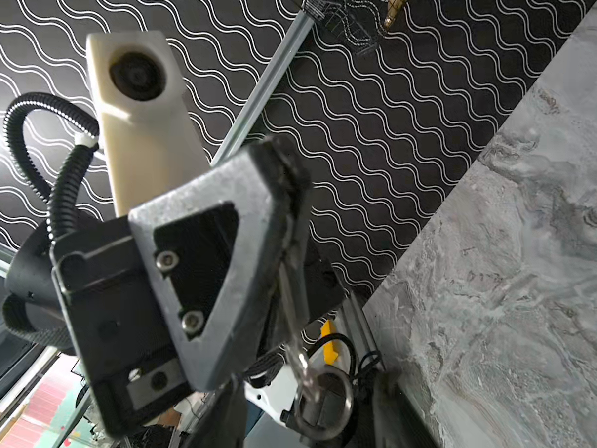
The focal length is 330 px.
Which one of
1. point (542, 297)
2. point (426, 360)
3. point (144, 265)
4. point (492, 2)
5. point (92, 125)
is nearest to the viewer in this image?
point (144, 265)

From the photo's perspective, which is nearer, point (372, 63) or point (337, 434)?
point (337, 434)

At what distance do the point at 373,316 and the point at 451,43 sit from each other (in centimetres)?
50.4

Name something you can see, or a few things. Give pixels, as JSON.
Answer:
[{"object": "key", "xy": [303, 368]}, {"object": "metal ring", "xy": [322, 408]}]

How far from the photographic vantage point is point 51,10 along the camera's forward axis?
526 mm

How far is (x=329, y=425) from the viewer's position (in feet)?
1.326

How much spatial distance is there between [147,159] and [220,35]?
0.501 meters

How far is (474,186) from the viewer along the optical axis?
56.3 centimetres

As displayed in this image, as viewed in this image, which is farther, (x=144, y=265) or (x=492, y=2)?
(x=492, y=2)

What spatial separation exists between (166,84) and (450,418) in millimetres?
444

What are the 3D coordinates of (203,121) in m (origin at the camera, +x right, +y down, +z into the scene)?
(-0.172, -0.177, 0.601)

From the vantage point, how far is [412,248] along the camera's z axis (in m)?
0.631

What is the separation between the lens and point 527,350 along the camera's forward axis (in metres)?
0.361

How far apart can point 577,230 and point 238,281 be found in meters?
0.441

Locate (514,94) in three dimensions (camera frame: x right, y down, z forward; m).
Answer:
(0.430, -0.243, 0.630)

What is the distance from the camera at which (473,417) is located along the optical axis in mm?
378

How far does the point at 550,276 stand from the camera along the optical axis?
14.73 inches

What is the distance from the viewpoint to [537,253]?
40.2 cm
